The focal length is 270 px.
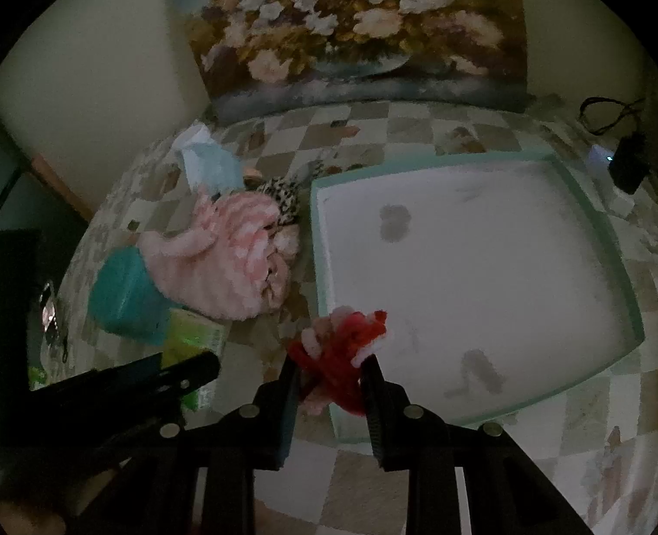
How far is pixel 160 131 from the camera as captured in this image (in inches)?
23.70

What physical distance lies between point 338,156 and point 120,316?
302 mm

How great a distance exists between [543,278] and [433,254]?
10.9 cm

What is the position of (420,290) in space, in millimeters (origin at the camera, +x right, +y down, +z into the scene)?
(74, 18, 207)

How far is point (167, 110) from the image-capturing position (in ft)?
1.773

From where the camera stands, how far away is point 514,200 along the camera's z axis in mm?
222

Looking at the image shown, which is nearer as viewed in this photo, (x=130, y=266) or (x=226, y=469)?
(x=226, y=469)

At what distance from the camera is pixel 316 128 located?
36.9 cm

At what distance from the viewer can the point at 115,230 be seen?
1.357ft

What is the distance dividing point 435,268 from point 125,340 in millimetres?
369

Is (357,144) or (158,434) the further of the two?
(357,144)

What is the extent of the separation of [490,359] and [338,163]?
26.8cm

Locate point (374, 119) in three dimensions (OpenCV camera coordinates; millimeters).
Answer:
(67, -222, 348)

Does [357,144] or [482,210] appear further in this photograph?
[357,144]

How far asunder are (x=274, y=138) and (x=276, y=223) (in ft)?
0.713

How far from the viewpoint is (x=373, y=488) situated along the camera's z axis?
0.139 m

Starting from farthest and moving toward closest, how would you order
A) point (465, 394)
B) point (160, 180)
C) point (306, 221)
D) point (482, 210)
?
point (160, 180) → point (306, 221) → point (482, 210) → point (465, 394)

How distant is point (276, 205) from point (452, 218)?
0.536 feet

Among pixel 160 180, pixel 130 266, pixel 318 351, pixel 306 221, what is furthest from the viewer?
pixel 160 180

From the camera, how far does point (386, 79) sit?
1.153 feet

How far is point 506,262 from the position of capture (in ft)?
0.646

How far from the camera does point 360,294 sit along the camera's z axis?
21.8 centimetres

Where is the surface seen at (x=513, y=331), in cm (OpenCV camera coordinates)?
(14.6, 4.7, 16.9)
